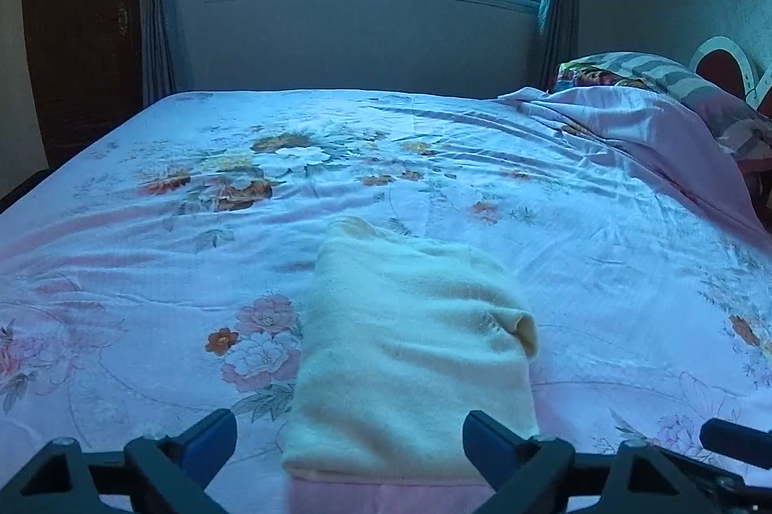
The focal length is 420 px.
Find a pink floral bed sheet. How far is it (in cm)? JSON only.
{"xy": [79, 284], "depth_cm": 43.0}
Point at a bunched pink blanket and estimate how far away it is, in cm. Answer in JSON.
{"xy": [644, 132], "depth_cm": 73.0}
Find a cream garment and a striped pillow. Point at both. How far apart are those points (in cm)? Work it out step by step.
Cream garment: pixel (412, 358), depth ≈ 30.9 cm
Striped pillow: pixel (661, 75), depth ≈ 77.9 cm
Difference across the image ≈ 107.2 cm
Depth difference = 77.9 - 30.9 = 47.0 cm
Total distance = √(difference across the image² + depth difference²) = √(107.2² + 47.0²) = 117.1 cm
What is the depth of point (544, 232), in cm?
52.7
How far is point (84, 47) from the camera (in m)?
1.600
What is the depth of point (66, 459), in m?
0.076
